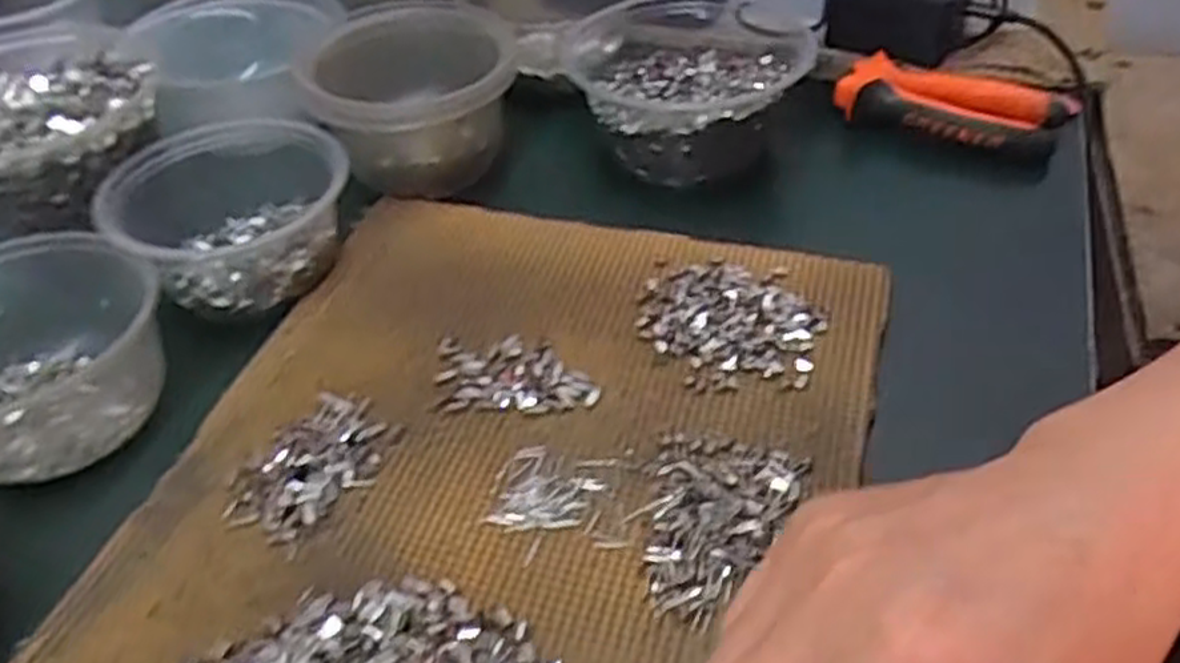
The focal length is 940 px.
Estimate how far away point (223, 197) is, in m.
0.441
